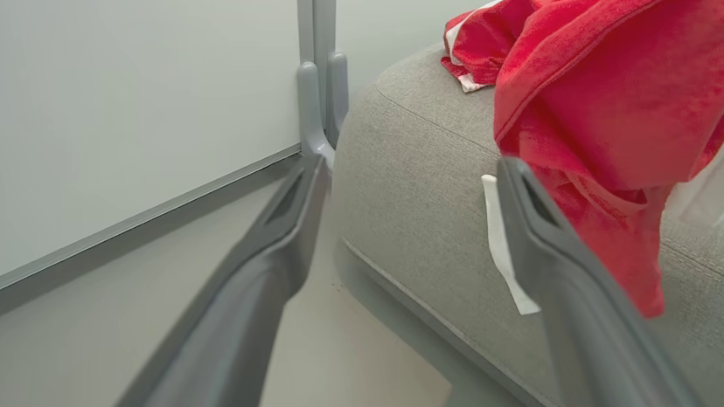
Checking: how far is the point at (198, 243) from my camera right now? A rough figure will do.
28 inches
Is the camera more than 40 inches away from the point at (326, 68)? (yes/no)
no
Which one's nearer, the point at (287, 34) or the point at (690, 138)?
the point at (690, 138)
